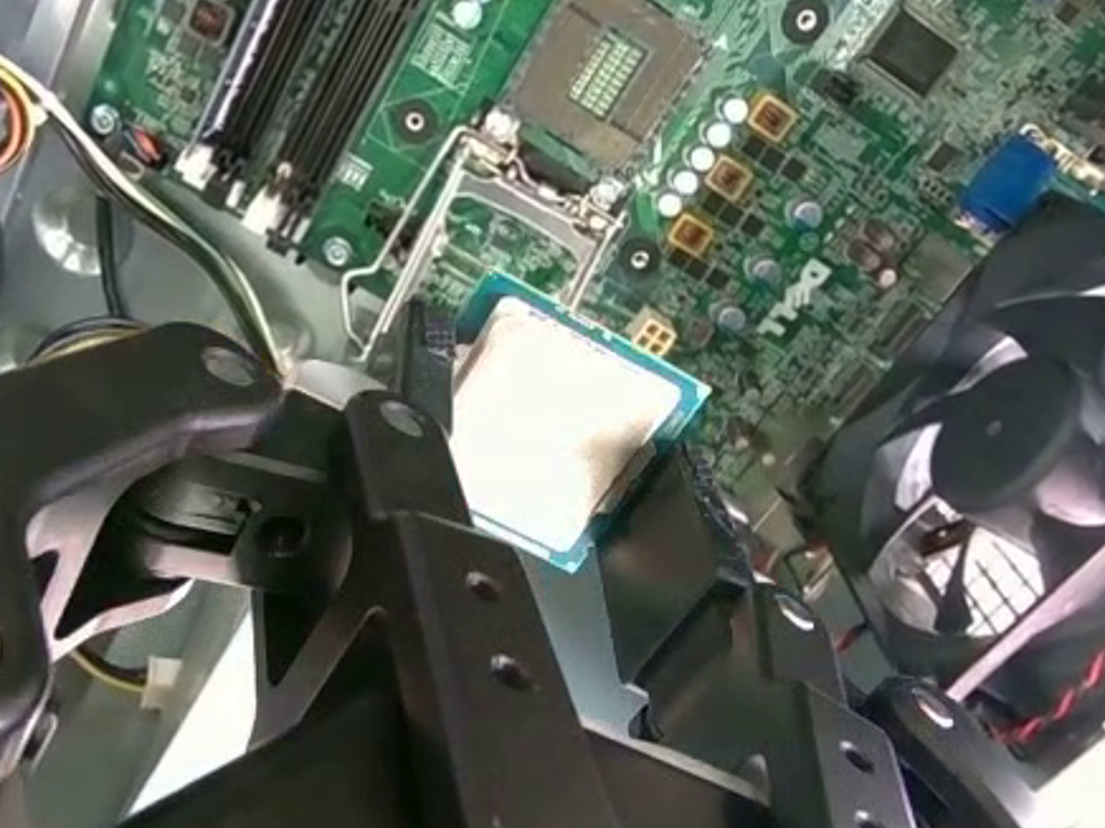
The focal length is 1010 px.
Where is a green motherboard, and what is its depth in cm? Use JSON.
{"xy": [850, 170], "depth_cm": 28.1}
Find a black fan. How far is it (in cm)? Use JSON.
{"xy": [1078, 449], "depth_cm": 19.4}
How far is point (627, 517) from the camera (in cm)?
15.5
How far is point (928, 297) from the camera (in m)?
0.30
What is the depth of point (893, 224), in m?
0.29
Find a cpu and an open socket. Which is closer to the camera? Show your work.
Cpu: pixel (576, 421), depth ≈ 14.9 cm
Open socket: pixel (614, 59), depth ≈ 26.6 cm
Comparison: 14.9 < 26.6
Closer: cpu
